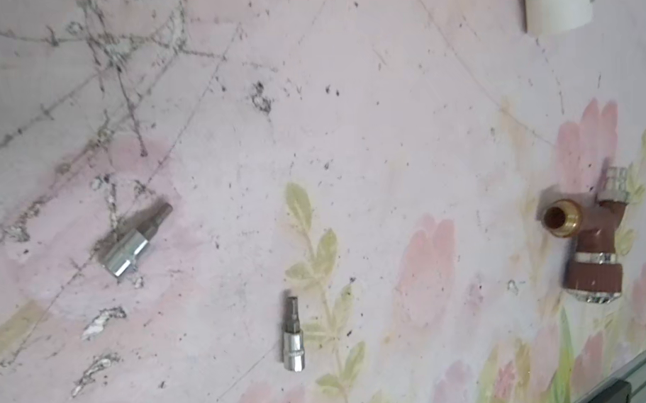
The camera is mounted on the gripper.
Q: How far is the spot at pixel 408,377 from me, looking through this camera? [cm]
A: 30.1 centimeters
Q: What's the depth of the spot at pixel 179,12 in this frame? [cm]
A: 18.8 centimeters
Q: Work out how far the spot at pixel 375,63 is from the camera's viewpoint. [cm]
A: 25.6 centimeters
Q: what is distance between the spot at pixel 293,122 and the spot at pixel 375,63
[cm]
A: 5.9 centimeters
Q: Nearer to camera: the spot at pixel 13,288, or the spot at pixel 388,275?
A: the spot at pixel 13,288
